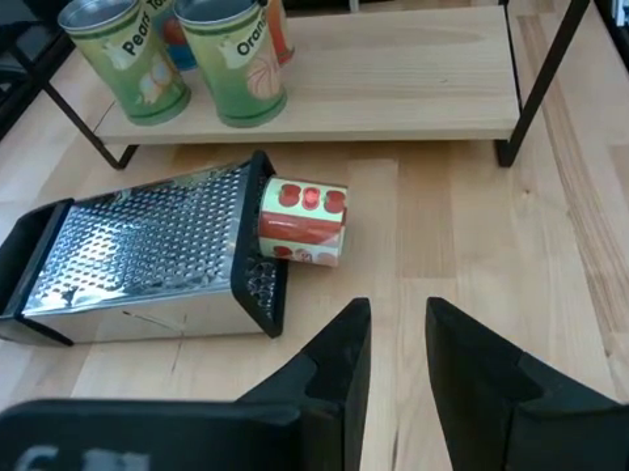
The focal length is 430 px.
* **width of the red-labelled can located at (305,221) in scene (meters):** 0.06
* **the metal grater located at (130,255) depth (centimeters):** 29
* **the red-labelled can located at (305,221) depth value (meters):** 0.30
